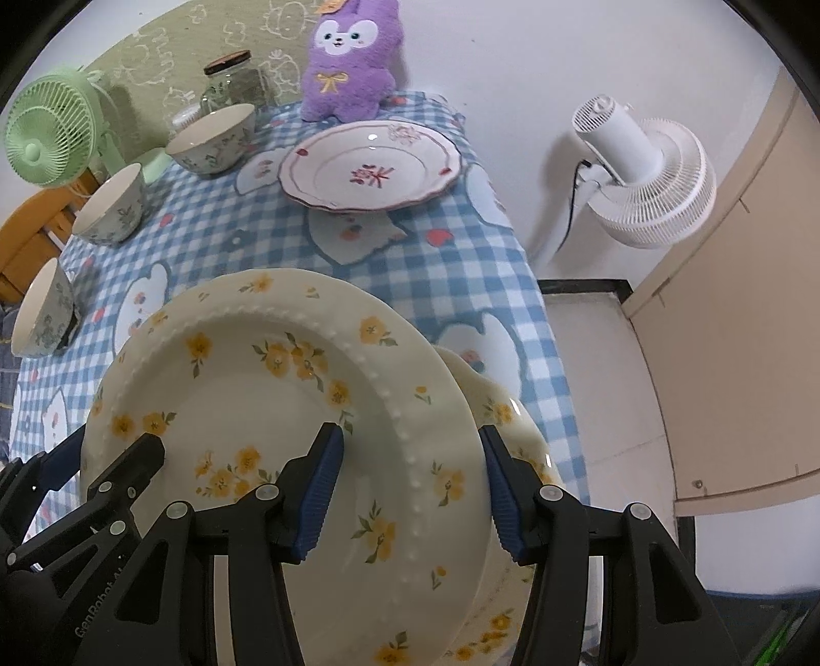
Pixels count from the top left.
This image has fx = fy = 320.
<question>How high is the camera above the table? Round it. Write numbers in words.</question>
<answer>Nineteen centimetres</answer>
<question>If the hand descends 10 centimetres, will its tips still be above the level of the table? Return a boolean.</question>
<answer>False</answer>
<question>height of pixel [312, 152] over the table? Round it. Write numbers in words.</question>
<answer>Two centimetres</answer>
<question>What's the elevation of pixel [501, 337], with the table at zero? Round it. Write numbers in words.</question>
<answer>Zero centimetres</answer>
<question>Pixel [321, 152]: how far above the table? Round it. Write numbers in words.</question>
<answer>Two centimetres</answer>
